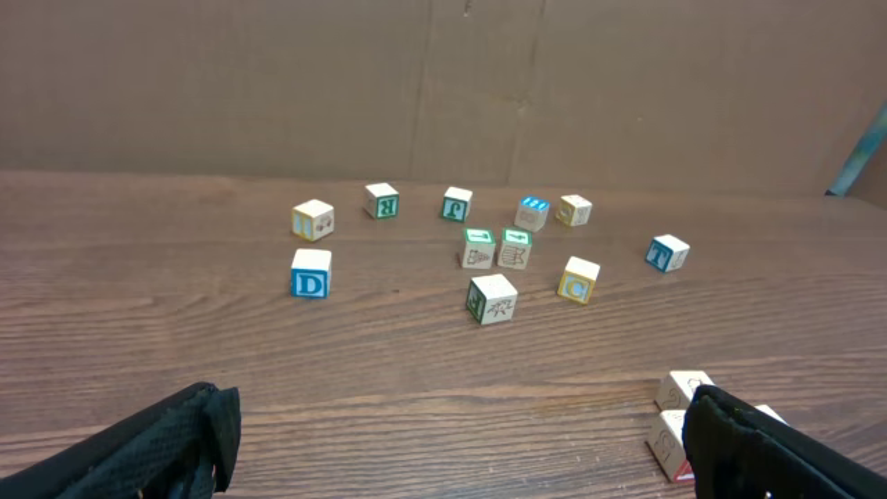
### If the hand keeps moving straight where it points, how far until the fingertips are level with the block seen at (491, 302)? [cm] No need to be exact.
25 centimeters ahead.

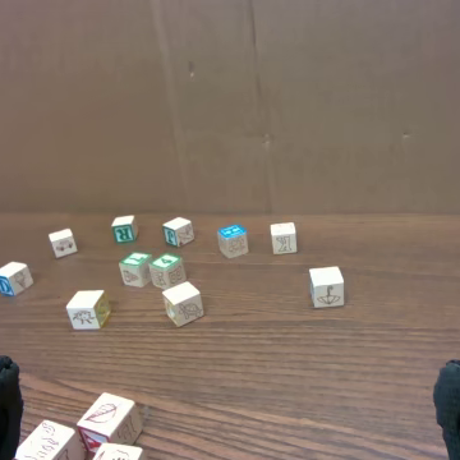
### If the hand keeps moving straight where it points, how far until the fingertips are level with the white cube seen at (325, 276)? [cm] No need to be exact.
29 centimeters ahead.

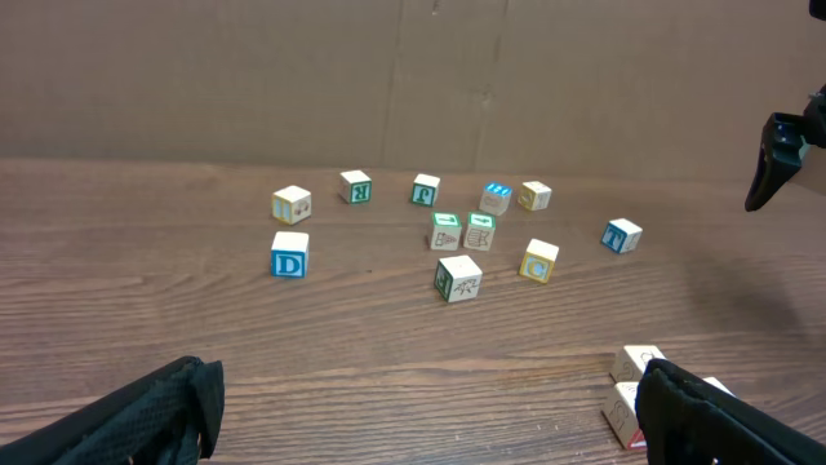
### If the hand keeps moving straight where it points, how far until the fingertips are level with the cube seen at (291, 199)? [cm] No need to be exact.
35 centimeters ahead.

